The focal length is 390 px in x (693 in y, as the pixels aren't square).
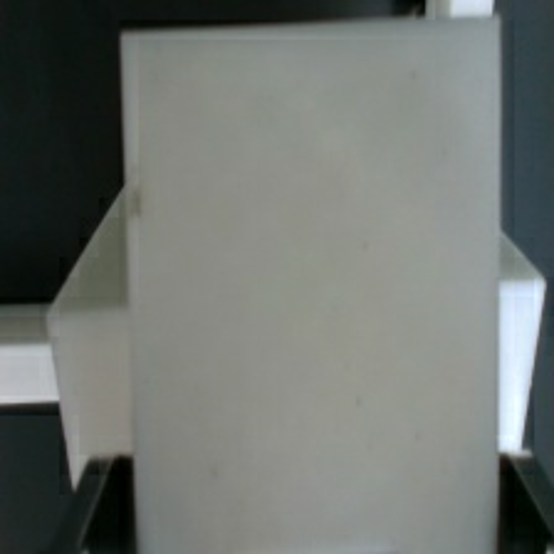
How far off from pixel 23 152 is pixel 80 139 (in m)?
0.03

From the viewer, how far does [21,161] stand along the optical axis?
214mm

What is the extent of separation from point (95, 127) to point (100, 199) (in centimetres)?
2.3

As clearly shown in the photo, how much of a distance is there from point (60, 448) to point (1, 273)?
71mm

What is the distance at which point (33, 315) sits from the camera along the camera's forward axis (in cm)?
22.2

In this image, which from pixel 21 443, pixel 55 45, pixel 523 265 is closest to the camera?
pixel 523 265

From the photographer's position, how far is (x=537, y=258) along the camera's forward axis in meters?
0.25

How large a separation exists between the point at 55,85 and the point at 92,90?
0.02m

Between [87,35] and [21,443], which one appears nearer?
[87,35]

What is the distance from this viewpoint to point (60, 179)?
0.714ft

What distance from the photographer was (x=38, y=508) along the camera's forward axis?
0.26m

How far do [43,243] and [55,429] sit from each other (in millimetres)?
69

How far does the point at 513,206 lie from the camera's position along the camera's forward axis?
237 mm

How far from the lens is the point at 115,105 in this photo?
21.2 centimetres

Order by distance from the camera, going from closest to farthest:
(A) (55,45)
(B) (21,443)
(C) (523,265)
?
(C) (523,265)
(A) (55,45)
(B) (21,443)

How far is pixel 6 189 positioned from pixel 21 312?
4.0 centimetres

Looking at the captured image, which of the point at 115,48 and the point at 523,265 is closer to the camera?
the point at 523,265

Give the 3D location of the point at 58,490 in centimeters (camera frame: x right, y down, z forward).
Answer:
(-14.6, 8.0, 25.6)

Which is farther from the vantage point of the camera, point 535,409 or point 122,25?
point 535,409

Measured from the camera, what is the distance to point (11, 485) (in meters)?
0.25

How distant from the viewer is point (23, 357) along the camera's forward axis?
0.682 feet

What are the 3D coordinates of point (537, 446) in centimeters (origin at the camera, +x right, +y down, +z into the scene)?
(18.1, 6.9, 27.5)

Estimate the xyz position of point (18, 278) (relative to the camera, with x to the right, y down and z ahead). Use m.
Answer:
(-0.151, 0.002, 0.226)
